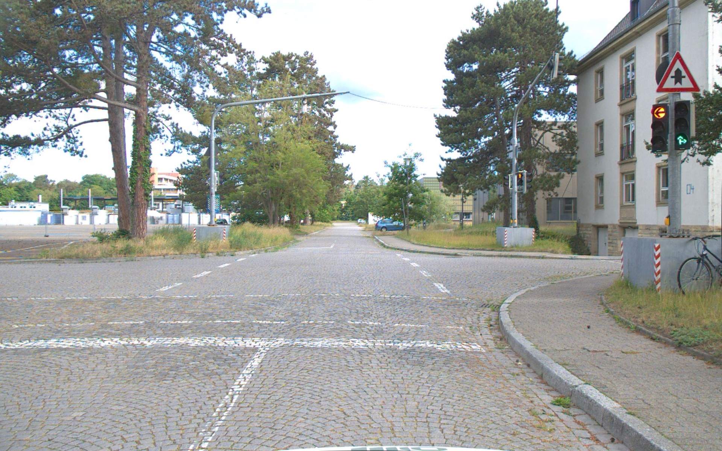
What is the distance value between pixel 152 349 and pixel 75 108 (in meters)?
24.9

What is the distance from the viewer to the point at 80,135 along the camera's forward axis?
3169cm

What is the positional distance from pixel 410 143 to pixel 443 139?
1232 cm

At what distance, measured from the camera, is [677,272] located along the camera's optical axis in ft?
35.0

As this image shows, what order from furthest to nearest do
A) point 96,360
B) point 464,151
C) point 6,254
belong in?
point 464,151 > point 6,254 > point 96,360

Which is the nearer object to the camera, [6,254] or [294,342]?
[294,342]

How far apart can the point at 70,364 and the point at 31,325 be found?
308cm

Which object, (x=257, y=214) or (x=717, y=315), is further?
(x=257, y=214)

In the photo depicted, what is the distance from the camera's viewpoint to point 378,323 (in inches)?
354

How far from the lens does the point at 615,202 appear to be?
38913mm

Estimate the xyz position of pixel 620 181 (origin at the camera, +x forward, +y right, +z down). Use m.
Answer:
(38.24, 15.95, -2.43)

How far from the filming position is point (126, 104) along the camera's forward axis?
97.8 ft

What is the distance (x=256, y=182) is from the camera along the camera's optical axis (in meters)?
59.0

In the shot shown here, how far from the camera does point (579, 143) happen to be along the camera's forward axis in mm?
45057

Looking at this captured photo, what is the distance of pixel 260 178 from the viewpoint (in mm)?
64530

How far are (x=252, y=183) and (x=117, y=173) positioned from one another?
35.1 m

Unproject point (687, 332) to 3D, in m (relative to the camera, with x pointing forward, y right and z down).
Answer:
(7.10, 3.75, 1.23)

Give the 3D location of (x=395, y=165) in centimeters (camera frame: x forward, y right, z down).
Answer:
(5551, 259, -495)

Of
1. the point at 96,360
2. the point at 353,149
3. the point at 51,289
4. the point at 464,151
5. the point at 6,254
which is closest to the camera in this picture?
the point at 96,360

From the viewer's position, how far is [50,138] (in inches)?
1129

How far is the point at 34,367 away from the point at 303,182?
49.1 metres

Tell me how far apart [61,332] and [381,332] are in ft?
14.5

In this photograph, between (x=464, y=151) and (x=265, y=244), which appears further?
(x=464, y=151)
